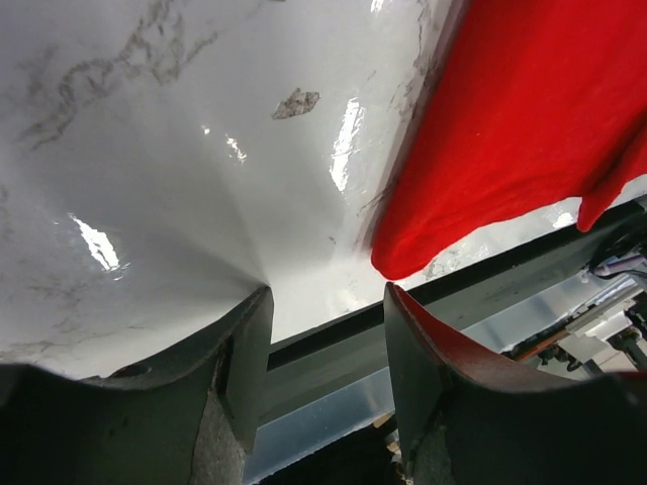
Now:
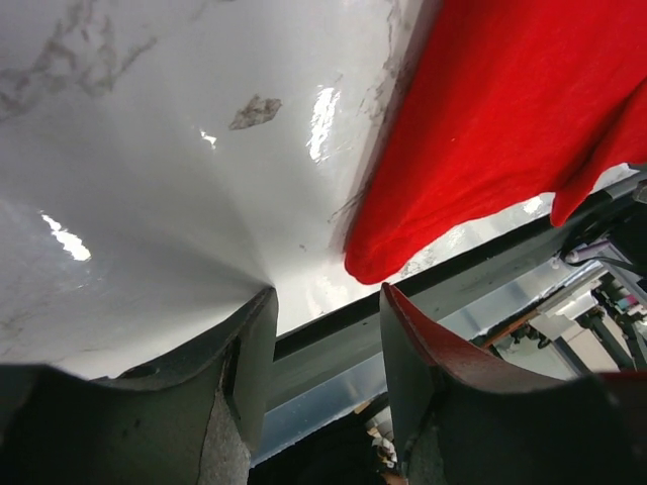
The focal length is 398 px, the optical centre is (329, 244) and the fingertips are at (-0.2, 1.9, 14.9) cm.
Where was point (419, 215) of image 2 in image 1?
[444, 212]
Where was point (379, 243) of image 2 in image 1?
[405, 238]
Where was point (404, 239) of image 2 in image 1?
[429, 236]
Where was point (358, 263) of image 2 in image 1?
[384, 257]
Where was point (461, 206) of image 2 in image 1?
[486, 206]
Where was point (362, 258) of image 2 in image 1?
[388, 253]
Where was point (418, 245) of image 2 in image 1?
[442, 243]
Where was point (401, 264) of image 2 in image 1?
[426, 261]
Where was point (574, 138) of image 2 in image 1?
[601, 141]
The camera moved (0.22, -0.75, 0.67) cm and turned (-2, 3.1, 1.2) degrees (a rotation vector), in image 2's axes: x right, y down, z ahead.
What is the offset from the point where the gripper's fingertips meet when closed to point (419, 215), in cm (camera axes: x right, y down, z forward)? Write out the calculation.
Match in image 1: (444, 212)
Lens distortion: small
With the camera's turn undone = (444, 212) rotated by (2, -3.1, -1.2) degrees = (421, 196)
Shift in y = 196 − 215 = -19 px
Pixels from centre = 196 − 244 = -48 px
Depth = (focal length × move down − pixels from centre × move ahead) / shift = (398 × (-0.75) − (-48) × 0.67) / (-19) = (-298.5 − (-32.16)) / (-19) = -266.34 / (-19) = 14.0 cm
Right of the camera = (x − centre x) × depth / focal length = (419 − 329) × 14.0 / 398 = 3.2 cm
Down from the camera = (y − centre y) × depth / focal length = (215 − 244) × 14.0 / 398 = -1.0 cm
From the fingertips = (right, down, depth) − fingertips = (3.2, -1.0, 14.0) − (-0.2, 1.9, 14.9) = (3.4, -2.9, -0.9) cm
Between the fingers? no
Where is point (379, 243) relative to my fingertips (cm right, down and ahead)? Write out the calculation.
Match in image 1: (405, 238)
Lens distortion: small
With the camera's turn undone = (405, 238) rotated by (2, -3.1, -1.2) degrees = (383, 223)
Shift in y = 223 − 243 = -20 px
Pixels from centre = 223 − 244 = -21 px
Depth = (focal length × move down − pixels from centre × move ahead) / shift = (398 × (-0.75) − (-21) × 0.67) / (-20) = (-298.5 − (-14.07)) / (-20) = -284.43 / (-20) = 14.2 cm
Right of the camera = (x − centre x) × depth / focal length = (379 − 329) × 14.2 / 398 = 1.8 cm
Down from the camera = (y − centre y) × depth / focal length = (243 − 244) × 14.2 / 398 = 0.0 cm
From the fingertips = (right, down, depth) − fingertips = (1.8, 0.0, 14.2) − (-0.2, 1.9, 14.9) = (2.0, -1.9, -0.7) cm
Between the fingers? maybe
